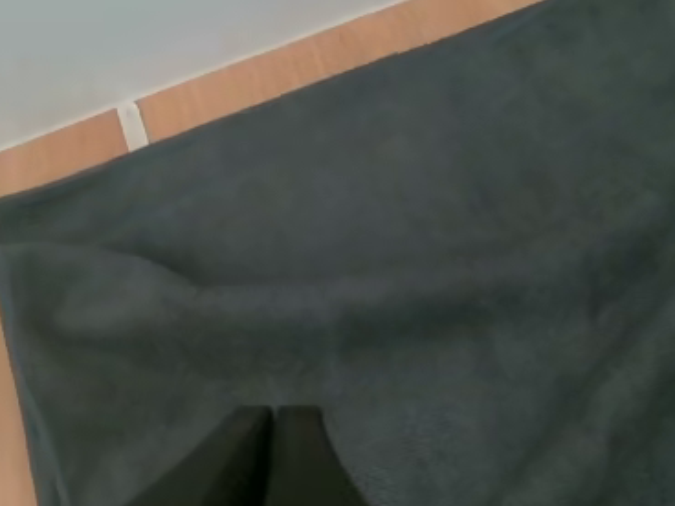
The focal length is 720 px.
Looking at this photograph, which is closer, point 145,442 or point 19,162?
point 145,442

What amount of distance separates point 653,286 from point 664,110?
0.09 meters

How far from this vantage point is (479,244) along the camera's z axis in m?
0.33

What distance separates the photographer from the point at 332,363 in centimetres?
32.1

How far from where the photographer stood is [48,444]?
33.1 centimetres

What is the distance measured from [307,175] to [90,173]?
0.12 meters

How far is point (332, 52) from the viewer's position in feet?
1.26

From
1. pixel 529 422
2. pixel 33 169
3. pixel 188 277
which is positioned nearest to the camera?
pixel 529 422

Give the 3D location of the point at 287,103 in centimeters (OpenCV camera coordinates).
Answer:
(-2.6, -7.8, 37.4)

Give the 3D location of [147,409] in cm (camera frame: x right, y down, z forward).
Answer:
(-8.7, 7.2, 32.8)

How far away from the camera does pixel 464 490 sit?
292 mm

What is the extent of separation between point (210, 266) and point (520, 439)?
0.537 feet

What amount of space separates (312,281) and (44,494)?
15.5 centimetres

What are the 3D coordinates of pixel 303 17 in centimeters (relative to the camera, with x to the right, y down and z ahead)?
(-1.8, -12.5, 38.0)

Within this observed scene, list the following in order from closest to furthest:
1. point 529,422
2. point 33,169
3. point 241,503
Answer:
1. point 241,503
2. point 529,422
3. point 33,169

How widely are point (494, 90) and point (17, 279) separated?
0.798ft

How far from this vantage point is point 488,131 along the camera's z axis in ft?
1.15

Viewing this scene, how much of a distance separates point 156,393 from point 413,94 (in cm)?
19.3

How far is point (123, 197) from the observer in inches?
14.52

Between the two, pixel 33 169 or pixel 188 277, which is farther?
pixel 33 169

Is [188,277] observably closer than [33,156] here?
Yes

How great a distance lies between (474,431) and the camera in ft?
0.98

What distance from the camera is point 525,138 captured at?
345 millimetres
